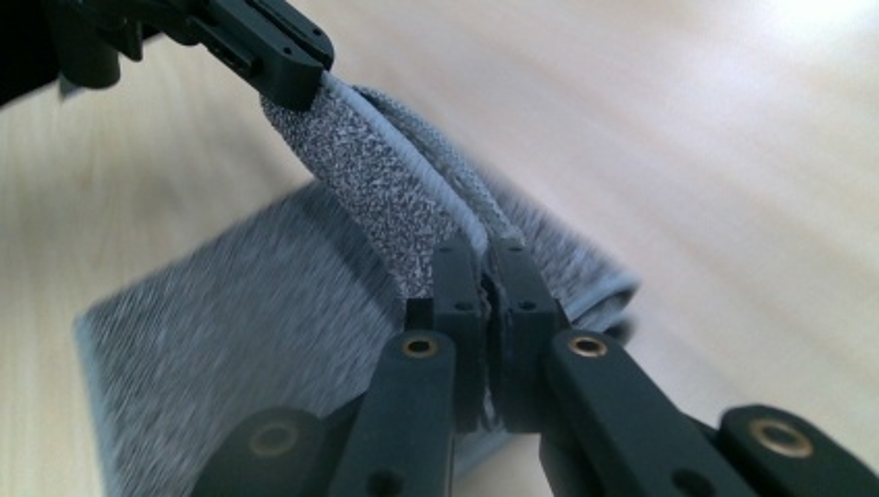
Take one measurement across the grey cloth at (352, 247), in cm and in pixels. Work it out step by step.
True span ≈ 20.2 cm
Opposite edges: (82, 354), (506, 187)
Span in pixels = √((506 − 82)² + (354 − 187)²) = 456 px
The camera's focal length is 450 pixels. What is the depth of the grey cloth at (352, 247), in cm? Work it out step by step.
Distance = focal length × true span / span in pixels = 450 × 20.2 / 456 = 19.9 cm
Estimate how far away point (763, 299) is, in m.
0.16
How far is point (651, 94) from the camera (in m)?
0.23
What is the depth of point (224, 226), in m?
0.23
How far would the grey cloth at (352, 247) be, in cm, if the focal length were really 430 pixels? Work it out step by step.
Distance = focal length × true span / span in pixels = 430 × 20.2 / 456 = 19.0 cm
